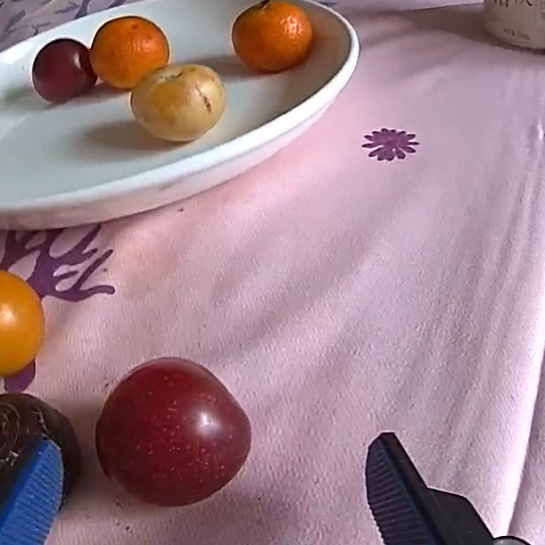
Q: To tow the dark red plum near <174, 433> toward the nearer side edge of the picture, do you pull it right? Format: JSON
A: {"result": "no"}
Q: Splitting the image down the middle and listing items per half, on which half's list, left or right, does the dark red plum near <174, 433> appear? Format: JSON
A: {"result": "left"}
